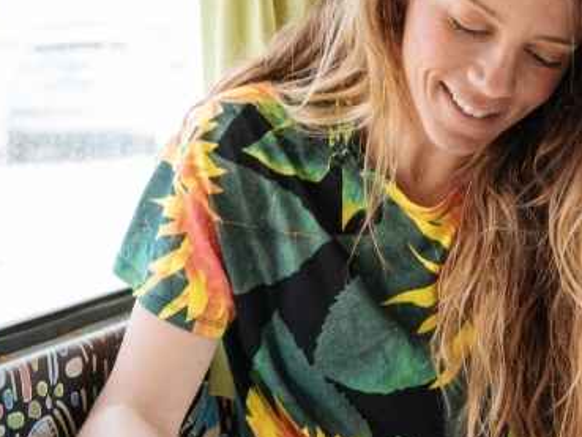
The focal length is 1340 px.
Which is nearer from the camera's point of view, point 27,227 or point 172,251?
point 172,251

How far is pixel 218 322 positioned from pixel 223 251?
0.08 metres

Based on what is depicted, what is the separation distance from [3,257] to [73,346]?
26cm

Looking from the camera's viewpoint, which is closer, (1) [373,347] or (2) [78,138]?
(1) [373,347]

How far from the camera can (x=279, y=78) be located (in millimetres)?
1715

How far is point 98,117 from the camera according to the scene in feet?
6.66

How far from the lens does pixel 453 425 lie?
159 cm

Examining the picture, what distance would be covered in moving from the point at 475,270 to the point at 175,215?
352mm

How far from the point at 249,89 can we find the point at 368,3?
187 mm

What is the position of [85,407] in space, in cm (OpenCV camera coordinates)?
(-24, 23, 164)

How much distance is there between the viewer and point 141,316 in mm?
1554

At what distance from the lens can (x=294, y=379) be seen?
162 centimetres

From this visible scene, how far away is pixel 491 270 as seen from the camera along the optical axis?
156 cm

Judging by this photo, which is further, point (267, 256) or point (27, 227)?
point (27, 227)

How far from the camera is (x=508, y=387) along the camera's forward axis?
5.14 ft

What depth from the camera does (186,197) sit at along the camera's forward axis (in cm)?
158

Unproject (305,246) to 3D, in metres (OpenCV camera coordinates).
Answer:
(0.02, 0.03, 1.59)

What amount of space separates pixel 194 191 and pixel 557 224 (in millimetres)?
423

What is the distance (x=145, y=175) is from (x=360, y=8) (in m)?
0.71

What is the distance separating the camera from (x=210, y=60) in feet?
6.61

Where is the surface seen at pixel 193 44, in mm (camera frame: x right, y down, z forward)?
(-155, -279, 2186)
